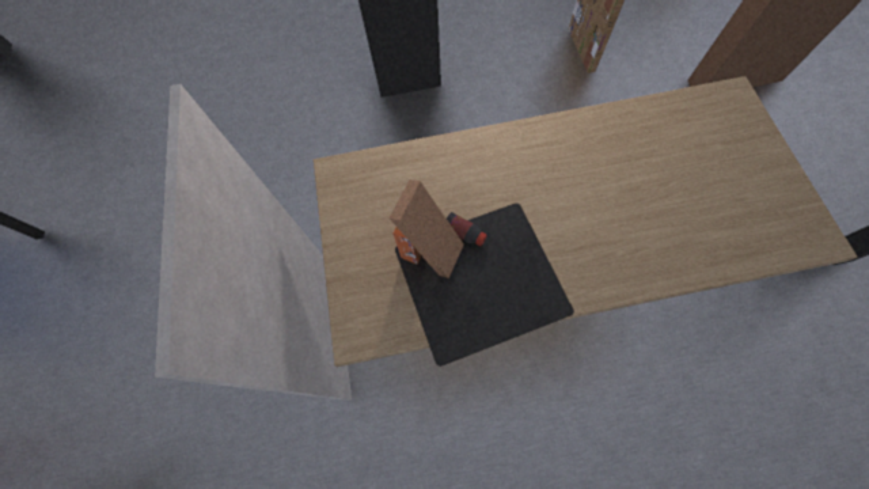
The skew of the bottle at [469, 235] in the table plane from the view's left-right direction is 33 deg.
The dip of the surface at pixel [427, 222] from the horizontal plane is 68 deg.
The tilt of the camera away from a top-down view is 22 deg.
